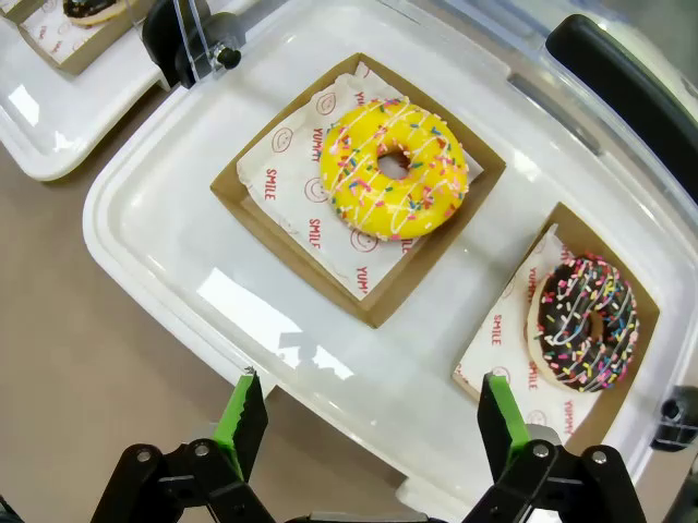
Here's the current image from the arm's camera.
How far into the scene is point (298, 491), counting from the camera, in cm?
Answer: Roughly 22.9 cm from the viewpoint.
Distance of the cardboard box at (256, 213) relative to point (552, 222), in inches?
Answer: Estimated: 8.0 in.
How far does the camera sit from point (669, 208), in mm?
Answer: Point (669, 208) sits about 272 mm away.
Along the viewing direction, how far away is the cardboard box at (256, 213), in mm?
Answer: That's 249 mm.
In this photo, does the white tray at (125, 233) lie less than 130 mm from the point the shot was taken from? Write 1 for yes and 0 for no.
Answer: 0
